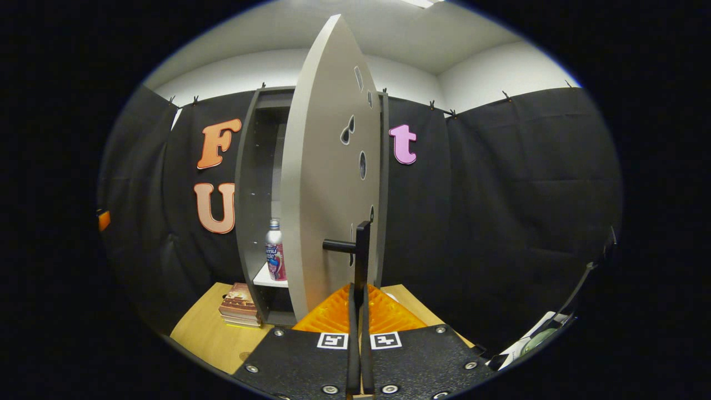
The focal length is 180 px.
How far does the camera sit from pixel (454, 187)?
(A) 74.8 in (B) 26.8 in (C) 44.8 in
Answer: C
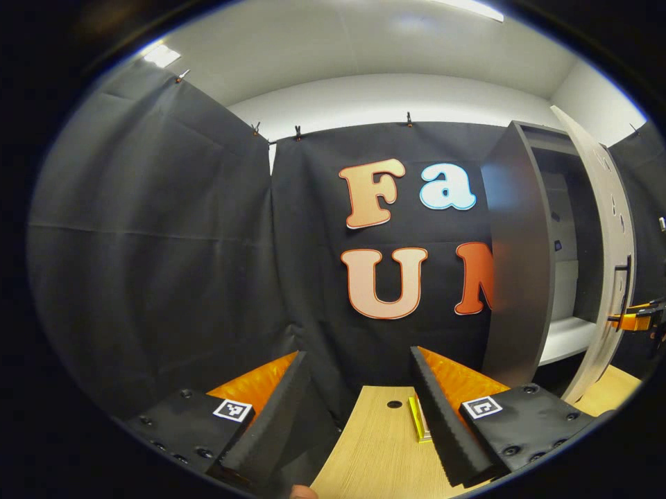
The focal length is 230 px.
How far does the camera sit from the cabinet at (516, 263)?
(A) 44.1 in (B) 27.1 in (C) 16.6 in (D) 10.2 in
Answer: C
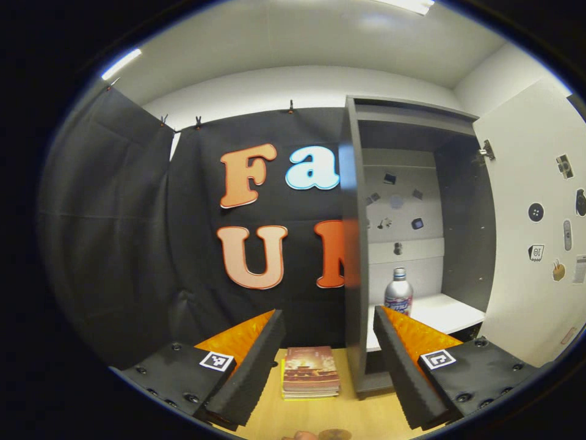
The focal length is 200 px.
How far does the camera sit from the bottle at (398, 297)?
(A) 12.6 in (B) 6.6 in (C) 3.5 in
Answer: A
